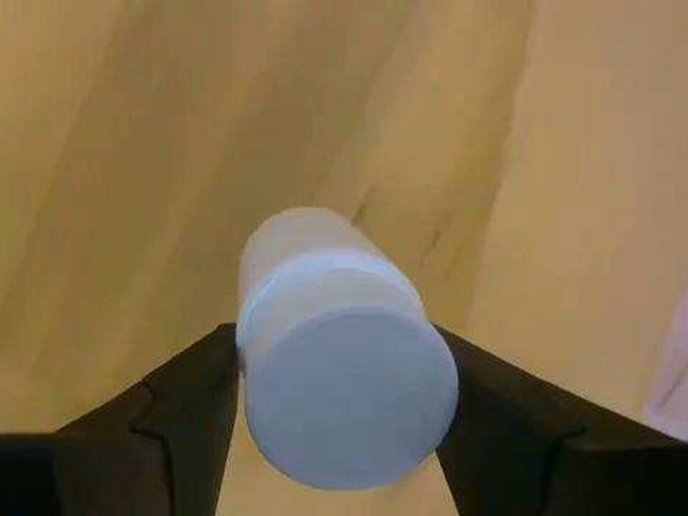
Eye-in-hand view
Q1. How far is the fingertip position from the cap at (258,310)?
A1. 0.028m.

